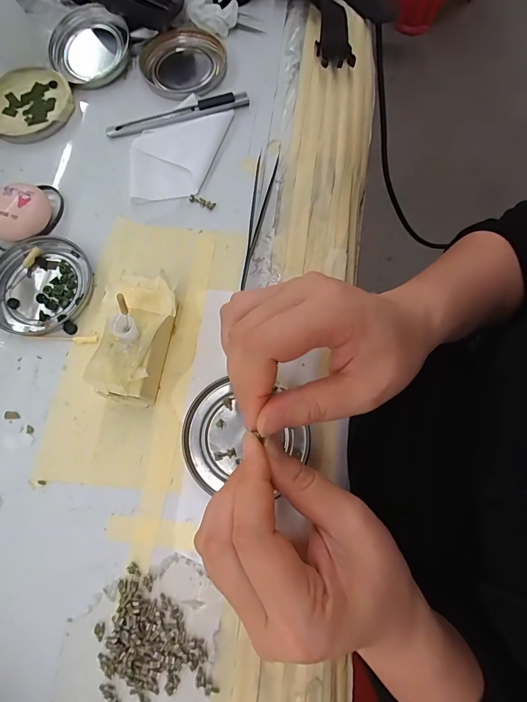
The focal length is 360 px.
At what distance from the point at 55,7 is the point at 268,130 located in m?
0.25

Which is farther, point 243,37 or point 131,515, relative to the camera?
point 243,37

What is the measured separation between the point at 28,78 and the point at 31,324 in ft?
0.81

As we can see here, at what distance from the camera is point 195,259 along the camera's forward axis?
27.6 cm

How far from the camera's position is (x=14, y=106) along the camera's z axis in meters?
0.32

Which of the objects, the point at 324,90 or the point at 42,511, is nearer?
the point at 42,511

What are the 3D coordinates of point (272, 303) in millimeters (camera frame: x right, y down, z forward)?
(4, -24, 180)

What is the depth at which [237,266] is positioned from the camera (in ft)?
0.90

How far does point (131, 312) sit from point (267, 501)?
14.4 cm

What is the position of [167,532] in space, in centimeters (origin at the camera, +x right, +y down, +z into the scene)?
(-6.0, 11.2, 22.6)

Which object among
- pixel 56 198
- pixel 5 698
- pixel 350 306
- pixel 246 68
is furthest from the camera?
pixel 246 68

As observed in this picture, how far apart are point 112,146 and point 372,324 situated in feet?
0.92

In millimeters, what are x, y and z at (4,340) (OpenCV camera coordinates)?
(-190, -8, 258)

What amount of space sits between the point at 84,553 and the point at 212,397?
0.12 m

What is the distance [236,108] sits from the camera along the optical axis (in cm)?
31.1

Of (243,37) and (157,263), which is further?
(243,37)

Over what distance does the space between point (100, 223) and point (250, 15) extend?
254 mm

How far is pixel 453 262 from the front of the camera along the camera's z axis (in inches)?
11.50

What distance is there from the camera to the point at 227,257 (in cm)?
27.7

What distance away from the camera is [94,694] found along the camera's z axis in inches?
8.07

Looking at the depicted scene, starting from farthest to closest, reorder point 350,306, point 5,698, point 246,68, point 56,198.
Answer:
point 246,68 → point 56,198 → point 5,698 → point 350,306

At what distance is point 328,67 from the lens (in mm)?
307

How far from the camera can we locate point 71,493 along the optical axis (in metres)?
0.23
